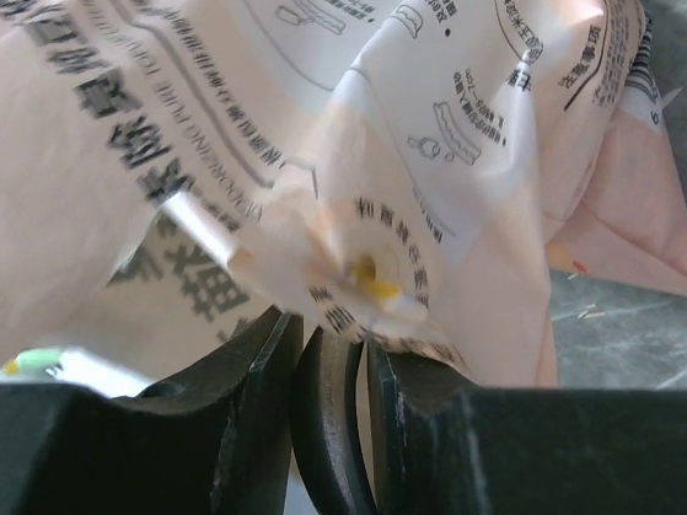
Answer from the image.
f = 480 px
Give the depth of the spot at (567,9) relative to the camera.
Approximately 13.9 centimetres.
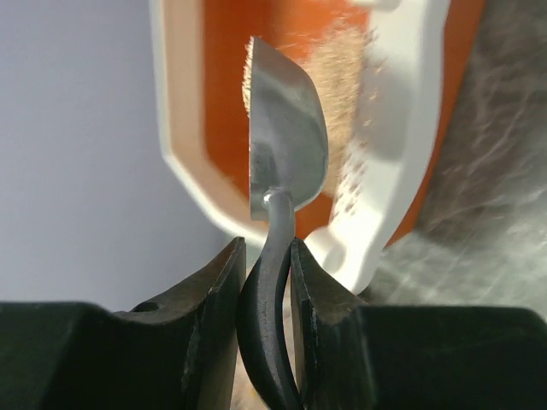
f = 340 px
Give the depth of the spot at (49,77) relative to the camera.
Approximately 63.3 centimetres.
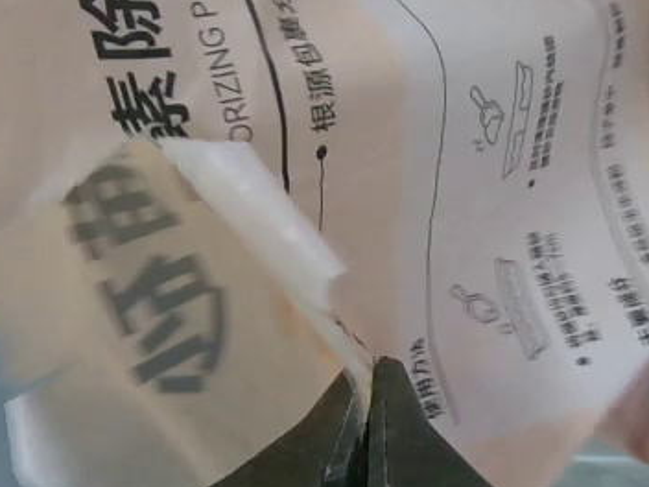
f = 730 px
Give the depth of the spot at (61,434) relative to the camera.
Approximately 11.7 centimetres.
